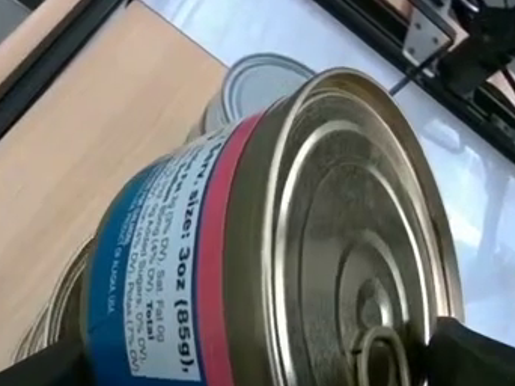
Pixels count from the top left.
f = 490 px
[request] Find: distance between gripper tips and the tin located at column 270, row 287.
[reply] 1.6 inches
